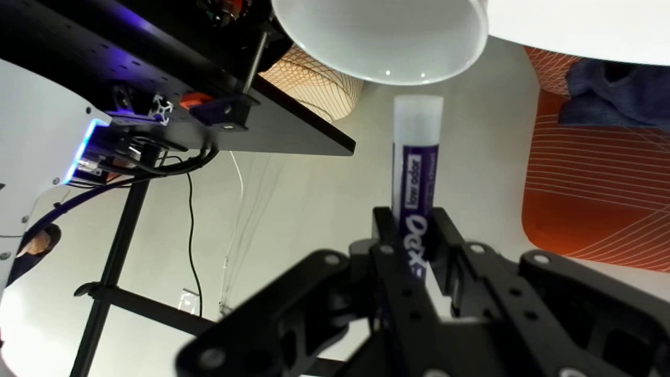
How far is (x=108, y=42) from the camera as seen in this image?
29.5cm

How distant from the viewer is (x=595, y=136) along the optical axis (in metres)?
0.80

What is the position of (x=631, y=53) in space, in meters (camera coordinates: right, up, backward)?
(0.208, 0.096, -0.274)

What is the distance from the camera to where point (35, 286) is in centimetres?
205.7

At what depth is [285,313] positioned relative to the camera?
0.314 feet

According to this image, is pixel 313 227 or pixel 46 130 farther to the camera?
pixel 313 227

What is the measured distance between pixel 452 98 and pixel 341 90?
36.2 cm

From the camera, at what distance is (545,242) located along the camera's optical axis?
88.0 cm

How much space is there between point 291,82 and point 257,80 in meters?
0.89

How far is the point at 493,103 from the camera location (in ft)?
3.81

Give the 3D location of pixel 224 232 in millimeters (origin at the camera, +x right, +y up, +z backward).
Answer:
(-480, -185, -1629)

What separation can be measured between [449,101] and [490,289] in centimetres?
123.4

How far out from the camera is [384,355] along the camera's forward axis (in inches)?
3.34

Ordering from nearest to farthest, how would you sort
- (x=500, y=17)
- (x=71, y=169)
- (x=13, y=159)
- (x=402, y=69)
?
(x=402, y=69) < (x=500, y=17) < (x=13, y=159) < (x=71, y=169)

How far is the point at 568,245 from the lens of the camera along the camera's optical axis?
2.757 ft

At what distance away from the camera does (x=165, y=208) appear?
1873mm

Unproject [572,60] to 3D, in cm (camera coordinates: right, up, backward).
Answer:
(45.8, 25.2, -75.4)

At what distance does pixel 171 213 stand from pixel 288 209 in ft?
2.29

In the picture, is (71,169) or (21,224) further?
(71,169)

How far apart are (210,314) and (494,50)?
1.42 metres

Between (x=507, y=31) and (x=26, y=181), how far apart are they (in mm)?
425

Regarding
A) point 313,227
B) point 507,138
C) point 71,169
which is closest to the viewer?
point 71,169

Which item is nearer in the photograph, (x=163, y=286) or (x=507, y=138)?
(x=507, y=138)
